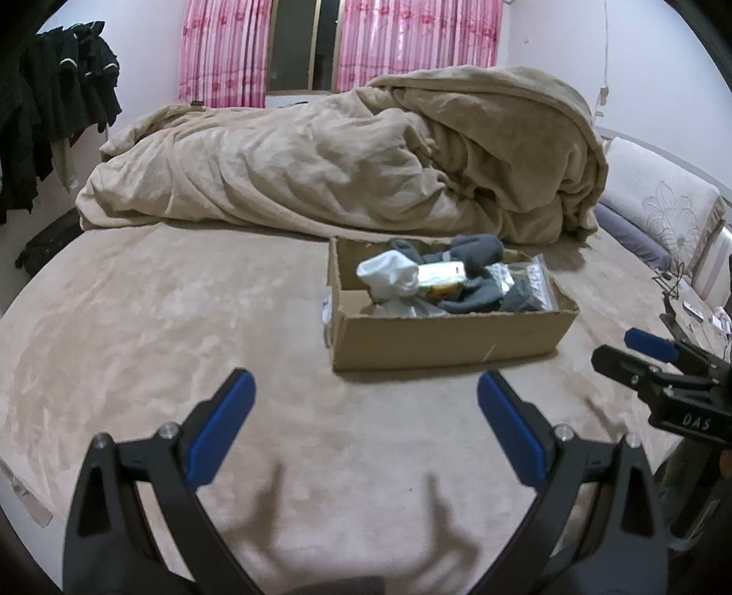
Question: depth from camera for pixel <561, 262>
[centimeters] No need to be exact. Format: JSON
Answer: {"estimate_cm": 49}

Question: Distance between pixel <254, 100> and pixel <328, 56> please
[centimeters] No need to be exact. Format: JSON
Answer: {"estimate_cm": 84}

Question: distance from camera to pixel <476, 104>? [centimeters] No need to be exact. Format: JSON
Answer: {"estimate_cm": 32}

